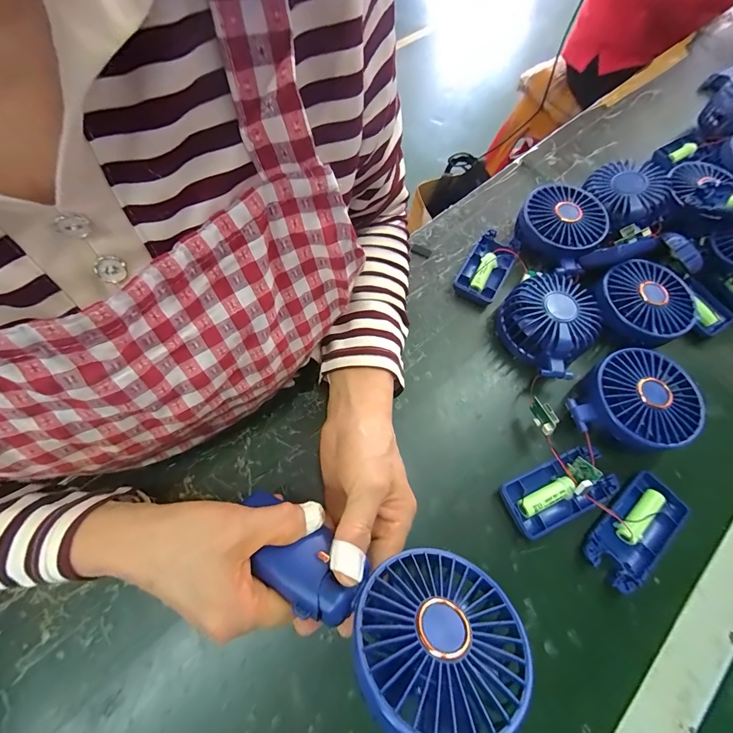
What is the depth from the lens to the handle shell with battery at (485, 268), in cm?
39.5
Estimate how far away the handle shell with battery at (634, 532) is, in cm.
29.2
